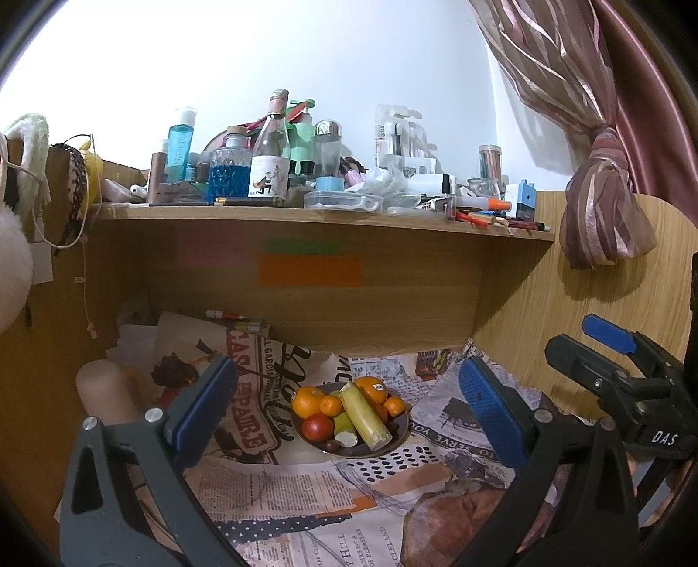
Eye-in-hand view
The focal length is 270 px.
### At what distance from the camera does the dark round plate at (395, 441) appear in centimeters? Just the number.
35.0

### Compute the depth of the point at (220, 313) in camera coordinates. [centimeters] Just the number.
48.7

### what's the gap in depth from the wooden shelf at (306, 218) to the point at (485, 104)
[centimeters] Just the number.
24.0

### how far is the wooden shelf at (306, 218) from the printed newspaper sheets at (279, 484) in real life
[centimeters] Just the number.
33.9

